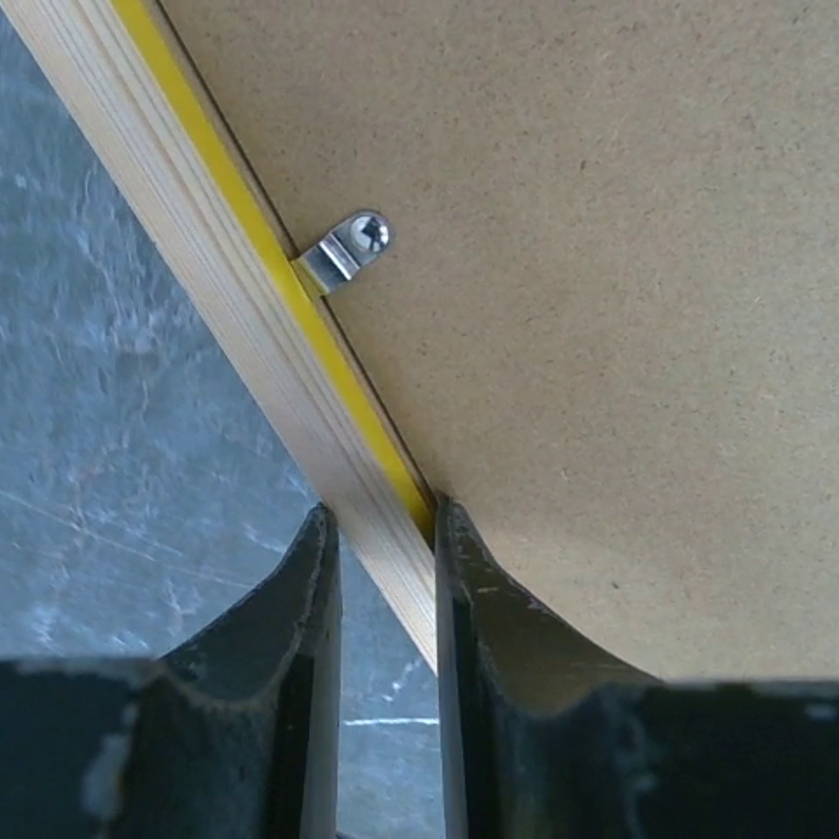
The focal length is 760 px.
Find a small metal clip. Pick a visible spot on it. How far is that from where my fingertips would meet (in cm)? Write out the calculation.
Where the fingertips would meet: pixel (393, 516), depth ≈ 14.9 cm
Small metal clip: pixel (357, 240), depth ≈ 12.4 cm
Ahead = object depth − fingertip depth = 12.4 − 14.9 = -2.5 cm
Right of the fingertips ≈ -0.6 cm
Down from the fingertips ≈ -4.8 cm
Straight-line distance = √(ahead² + right² + down²) = √((-2.5)² + (-0.6)² + (-4.8)²) = 5.4 cm
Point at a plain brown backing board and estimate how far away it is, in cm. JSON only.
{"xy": [738, 315], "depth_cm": 12.0}
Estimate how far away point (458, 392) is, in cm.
13.8
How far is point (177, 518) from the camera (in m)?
0.184
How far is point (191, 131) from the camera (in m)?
0.111
